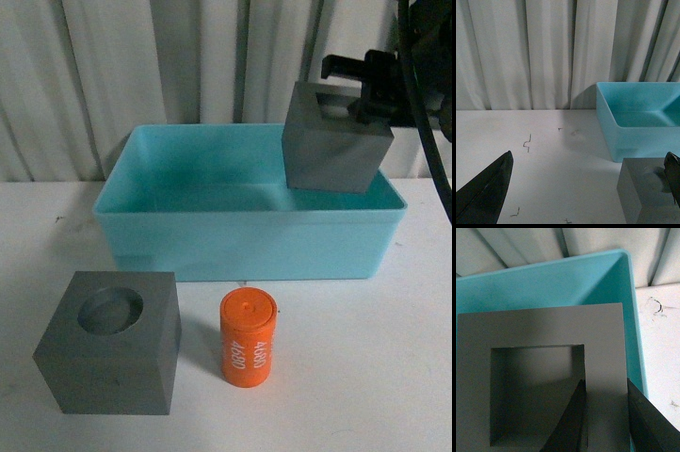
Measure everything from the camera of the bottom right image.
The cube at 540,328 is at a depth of 9.6 centimetres.
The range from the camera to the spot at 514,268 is 23.0 centimetres.
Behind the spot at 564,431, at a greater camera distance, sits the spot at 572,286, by 18.5 centimetres.
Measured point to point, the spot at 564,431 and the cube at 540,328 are 5.1 centimetres apart.
